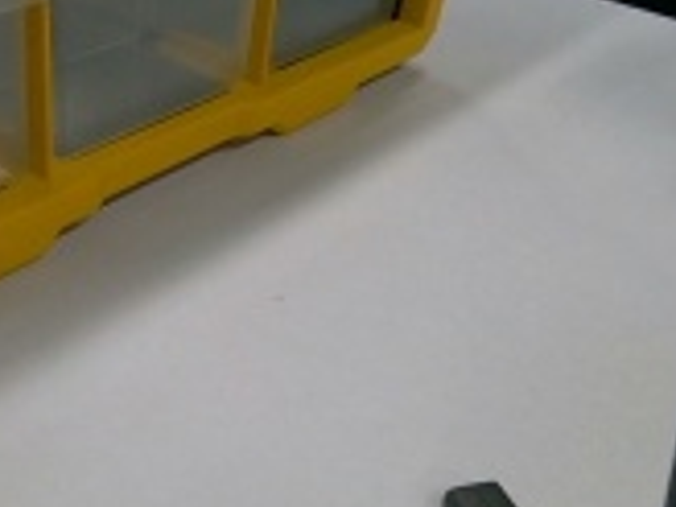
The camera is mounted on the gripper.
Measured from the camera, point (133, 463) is 24.1 cm away.
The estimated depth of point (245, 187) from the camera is 37.4 cm.
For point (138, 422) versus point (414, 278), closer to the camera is point (138, 422).
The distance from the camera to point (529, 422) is 29.0 cm.
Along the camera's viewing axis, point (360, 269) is 33.9 cm out.
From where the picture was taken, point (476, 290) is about 34.3 cm away.
